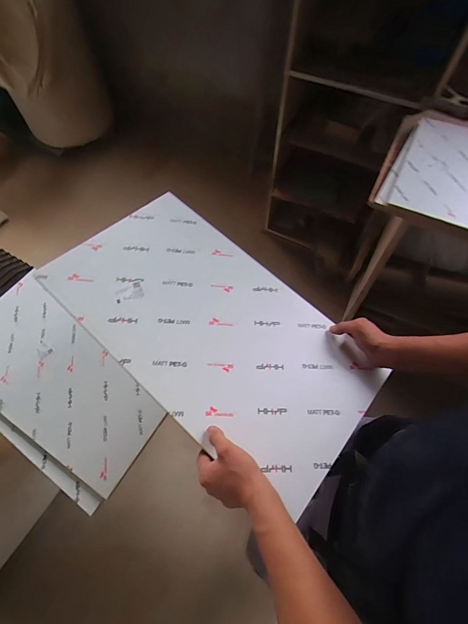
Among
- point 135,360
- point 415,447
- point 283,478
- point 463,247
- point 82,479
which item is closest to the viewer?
point 415,447

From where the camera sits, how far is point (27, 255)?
6.602ft

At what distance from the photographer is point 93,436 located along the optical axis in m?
0.691

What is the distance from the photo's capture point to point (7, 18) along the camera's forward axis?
1.420m

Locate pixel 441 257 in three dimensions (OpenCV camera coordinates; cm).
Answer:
(109.8, -28.8, 168.3)

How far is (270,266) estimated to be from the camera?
2.064 meters

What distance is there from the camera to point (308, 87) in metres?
1.569

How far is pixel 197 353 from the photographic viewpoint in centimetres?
53.1

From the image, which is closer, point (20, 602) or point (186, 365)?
point (186, 365)

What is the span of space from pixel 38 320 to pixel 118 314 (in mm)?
413

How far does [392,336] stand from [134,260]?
1.574 ft

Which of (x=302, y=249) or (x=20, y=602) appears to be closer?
(x=20, y=602)

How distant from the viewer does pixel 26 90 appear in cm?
164.9

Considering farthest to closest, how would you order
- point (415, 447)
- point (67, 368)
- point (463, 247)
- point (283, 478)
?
point (463, 247) → point (67, 368) → point (283, 478) → point (415, 447)

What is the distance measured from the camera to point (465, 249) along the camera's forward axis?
1.601 m

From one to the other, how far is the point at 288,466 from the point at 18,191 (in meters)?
2.528

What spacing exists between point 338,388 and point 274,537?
10.37 inches

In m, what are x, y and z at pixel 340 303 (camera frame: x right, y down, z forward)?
(0.655, -0.051, 1.965)

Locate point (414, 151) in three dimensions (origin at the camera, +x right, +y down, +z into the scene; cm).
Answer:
(57.3, -50.9, 100.6)

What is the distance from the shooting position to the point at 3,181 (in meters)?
2.090

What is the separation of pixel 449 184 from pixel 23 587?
184.1 cm

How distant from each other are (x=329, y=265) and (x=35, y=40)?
186.1cm

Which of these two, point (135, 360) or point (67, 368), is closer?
point (135, 360)
